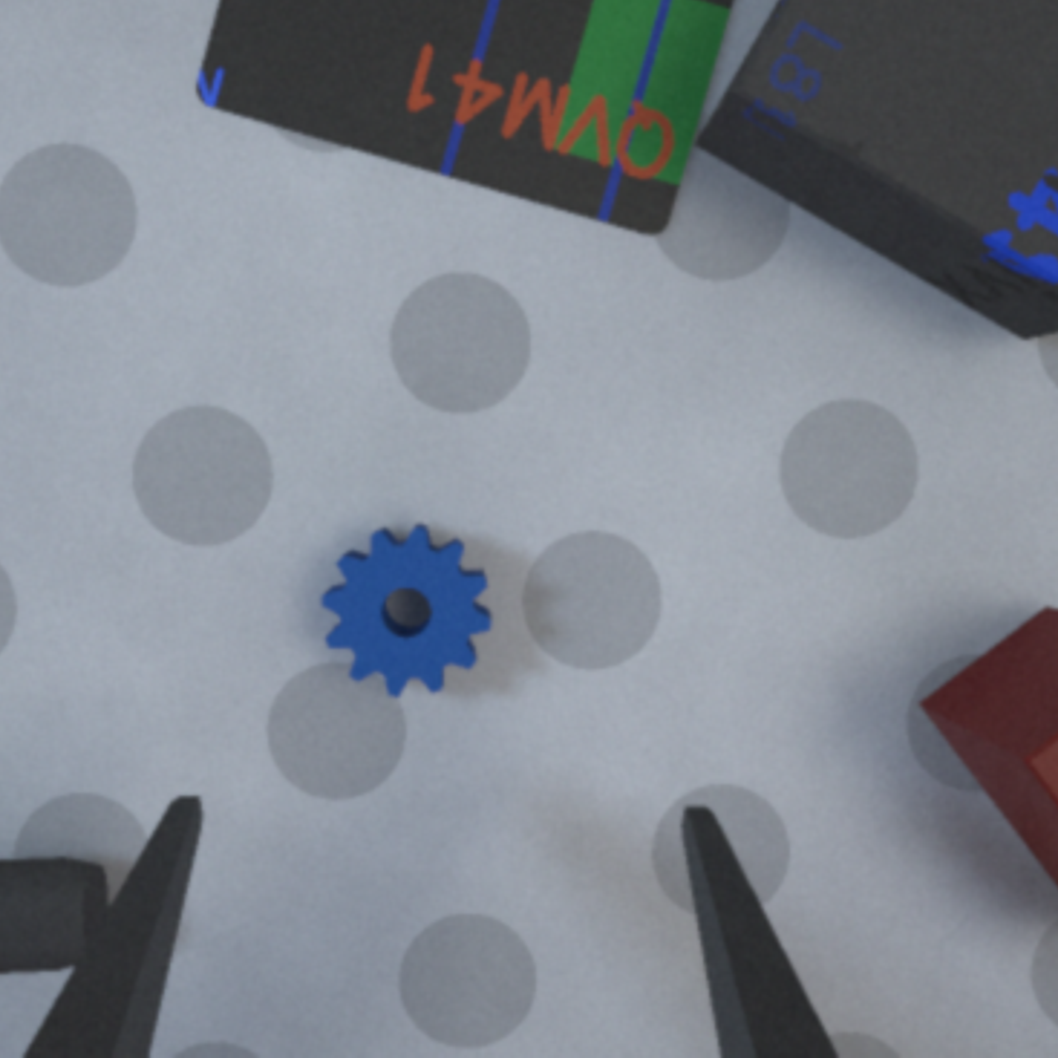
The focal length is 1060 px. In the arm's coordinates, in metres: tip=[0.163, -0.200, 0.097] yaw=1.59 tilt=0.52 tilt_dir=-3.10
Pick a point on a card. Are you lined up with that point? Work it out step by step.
Card: pixel (485, 64)
Going straight down, the gripper lands at: (450, 724)
Offset right in the picture ≈ 0.003 m
Offset up in the picture ≈ 0.116 m
Picture right, in the arm's axes = (cos(yaw), sin(yaw)) = (cos(1.59), sin(1.59)) = (-0.019, 1.000)
Picture up, in the arm's axes = (-sin(yaw), cos(yaw)) = (-1.000, -0.019)
Move = offset right * picture right + offset up * picture up = 0.003 * (-0.019, 1.000) + 0.116 * (-1.000, -0.019) = (-0.116, 0.001) m
Goal = tip + move = (0.163, -0.200) + (-0.116, 0.001) = (0.047, -0.199) m
Distance to move = sqrt((-0.116)^2 + 0.001^2) = 0.116 m
Lined up (within 0.02 m)? 0.116 >= 0.02, so no
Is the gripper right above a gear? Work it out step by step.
Gear: pixel (396, 638)
Going straight down, the gripper lands at: (450, 724)
Offset right in the picture ≈ -0.009 m
Offset up in the picture ≈ 0.017 m
Picture right, in the arm's axes = (cos(yaw), sin(yaw)) = (cos(1.59), sin(1.59)) = (-0.019, 1.000)
Picture up, in the arm's axes = (-sin(yaw), cos(yaw)) = (-1.000, -0.019)
Move = offset right * picture right + offset up * picture up = -0.009 * (-0.019, 1.000) + 0.017 * (-1.000, -0.019) = (-0.017, -0.009) m
Goal = tip + move = (0.163, -0.200) + (-0.017, -0.009) = (0.146, -0.209) m
Distance to move = sqrt((-0.017)^2 + (-0.009)^2) = 0.019 m
Lined up (within 0.02 m)? 0.019 < 0.02, so yes
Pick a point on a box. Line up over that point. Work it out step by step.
Box: pixel (987, 116)
Going straight down, the gripper lands at: (450, 724)
Offset right in the picture ≈ 0.079 m
Offset up in the picture ≈ 0.101 m
Picture right, in the arm's axes = (cos(yaw), sin(yaw)) = (cos(1.59), sin(1.59)) = (-0.019, 1.000)
Picture up, in the arm's axes = (-sin(yaw), cos(yaw)) = (-1.000, -0.019)
Move = offset right * picture right + offset up * picture up = 0.079 * (-0.019, 1.000) + 0.101 * (-1.000, -0.019) = (-0.103, 0.077) m
Goal = tip + move = (0.163, -0.200) + (-0.103, 0.077) = (0.060, -0.123) m
Distance to move = sqrt((-0.103)^2 + 0.077^2) = 0.129 m
Lined up before the move (within 0.02 m)? 0.129 >= 0.02, so no
